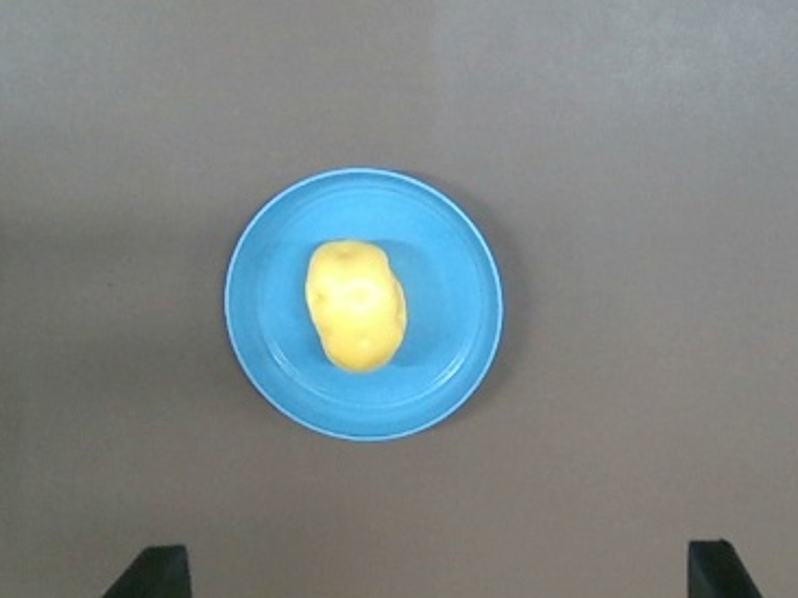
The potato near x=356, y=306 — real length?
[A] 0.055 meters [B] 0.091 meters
B
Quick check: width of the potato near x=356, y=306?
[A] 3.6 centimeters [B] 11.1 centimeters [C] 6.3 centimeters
C
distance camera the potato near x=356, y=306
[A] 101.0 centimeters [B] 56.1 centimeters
B
